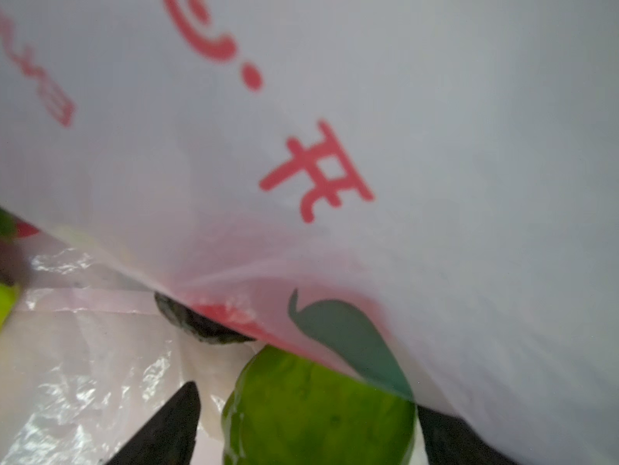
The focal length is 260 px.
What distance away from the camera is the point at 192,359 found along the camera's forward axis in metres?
0.128

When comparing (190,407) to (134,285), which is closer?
(190,407)

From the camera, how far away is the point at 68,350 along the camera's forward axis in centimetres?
11.5

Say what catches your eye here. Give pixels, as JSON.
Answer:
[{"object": "dark fruit", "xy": [205, 326]}, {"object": "green fruit", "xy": [321, 411]}]

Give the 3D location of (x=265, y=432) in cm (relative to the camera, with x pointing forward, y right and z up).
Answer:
(7.1, -1.2, -5.2)

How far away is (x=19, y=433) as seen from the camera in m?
0.108

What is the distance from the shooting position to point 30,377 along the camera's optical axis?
11.0 cm

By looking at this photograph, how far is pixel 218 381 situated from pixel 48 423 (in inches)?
2.93

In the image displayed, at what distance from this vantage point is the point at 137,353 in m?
0.123

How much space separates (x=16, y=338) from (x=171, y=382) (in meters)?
0.069

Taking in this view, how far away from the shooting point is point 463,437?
6.7 cm

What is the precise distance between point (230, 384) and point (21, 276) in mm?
106

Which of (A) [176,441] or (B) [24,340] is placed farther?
(B) [24,340]

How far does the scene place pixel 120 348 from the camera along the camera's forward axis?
0.396 feet

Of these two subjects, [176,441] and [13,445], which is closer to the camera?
[176,441]

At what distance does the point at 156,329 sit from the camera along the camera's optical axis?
0.125 m

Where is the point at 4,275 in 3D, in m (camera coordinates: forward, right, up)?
(0.110, -0.136, -0.018)
